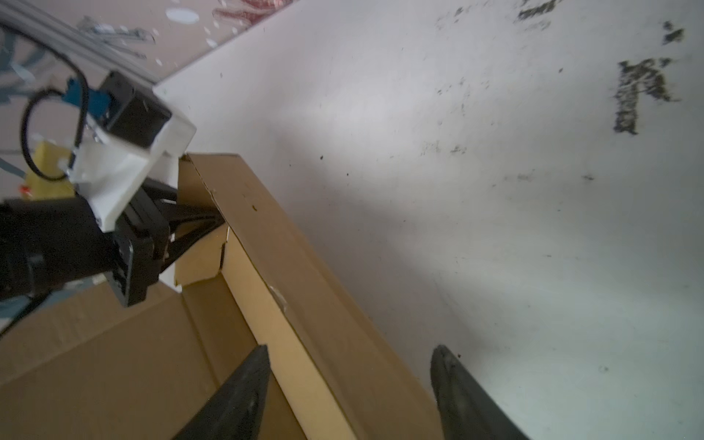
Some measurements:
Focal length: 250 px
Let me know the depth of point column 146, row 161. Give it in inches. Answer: 6.6 in
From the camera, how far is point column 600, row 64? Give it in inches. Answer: 6.5 in
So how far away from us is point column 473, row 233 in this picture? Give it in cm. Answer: 18.9 cm
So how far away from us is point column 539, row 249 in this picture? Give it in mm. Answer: 167 mm
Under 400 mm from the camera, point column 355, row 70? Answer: yep
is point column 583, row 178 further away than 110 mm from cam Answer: yep
